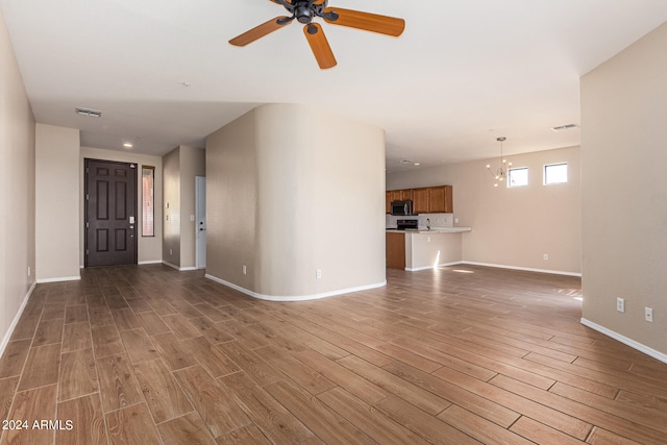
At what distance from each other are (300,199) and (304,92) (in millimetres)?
1428

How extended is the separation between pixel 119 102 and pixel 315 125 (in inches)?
105

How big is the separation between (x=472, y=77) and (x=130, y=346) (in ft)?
14.4

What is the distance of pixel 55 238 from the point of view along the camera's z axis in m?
5.75

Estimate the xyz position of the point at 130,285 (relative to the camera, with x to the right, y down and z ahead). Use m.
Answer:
(-3.47, 1.07, 5.54)

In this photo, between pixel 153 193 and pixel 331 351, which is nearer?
pixel 331 351

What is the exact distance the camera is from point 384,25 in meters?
2.07

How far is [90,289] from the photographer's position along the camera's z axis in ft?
17.0

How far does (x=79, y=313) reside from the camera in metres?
3.90

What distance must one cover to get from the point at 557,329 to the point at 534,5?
9.94 feet

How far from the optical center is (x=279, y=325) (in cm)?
348

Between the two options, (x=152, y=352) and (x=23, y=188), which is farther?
(x=23, y=188)

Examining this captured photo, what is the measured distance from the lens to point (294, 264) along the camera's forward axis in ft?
15.1

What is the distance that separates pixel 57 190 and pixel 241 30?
522 cm

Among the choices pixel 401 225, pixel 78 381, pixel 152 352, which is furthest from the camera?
pixel 401 225

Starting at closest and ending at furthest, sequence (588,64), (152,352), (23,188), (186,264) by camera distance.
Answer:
1. (152,352)
2. (588,64)
3. (23,188)
4. (186,264)

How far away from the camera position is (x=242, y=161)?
5117mm

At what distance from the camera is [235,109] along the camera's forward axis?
15.8 feet

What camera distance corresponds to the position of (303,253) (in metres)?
4.64

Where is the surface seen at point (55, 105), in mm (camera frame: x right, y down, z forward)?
(-3944, -1657, 4594)

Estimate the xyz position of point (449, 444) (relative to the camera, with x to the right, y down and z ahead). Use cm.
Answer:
(58, 112, 162)

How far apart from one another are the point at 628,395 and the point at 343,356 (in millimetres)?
1922
